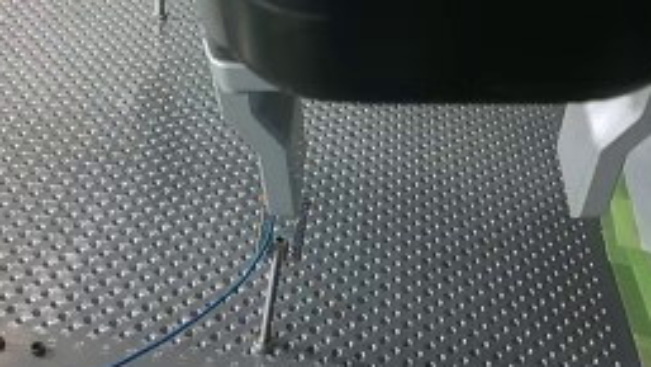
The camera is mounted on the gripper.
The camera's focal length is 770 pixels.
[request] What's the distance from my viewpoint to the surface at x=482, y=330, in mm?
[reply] Approx. 682 millimeters
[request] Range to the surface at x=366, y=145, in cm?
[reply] Approx. 86 centimeters
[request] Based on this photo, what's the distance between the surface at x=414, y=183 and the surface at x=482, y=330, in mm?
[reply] Approx. 196 millimeters
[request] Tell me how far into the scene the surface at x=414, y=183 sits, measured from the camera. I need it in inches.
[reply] Approx. 32 inches
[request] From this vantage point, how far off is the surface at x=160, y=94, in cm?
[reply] Approx. 87 centimeters
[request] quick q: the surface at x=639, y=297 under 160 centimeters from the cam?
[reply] Yes
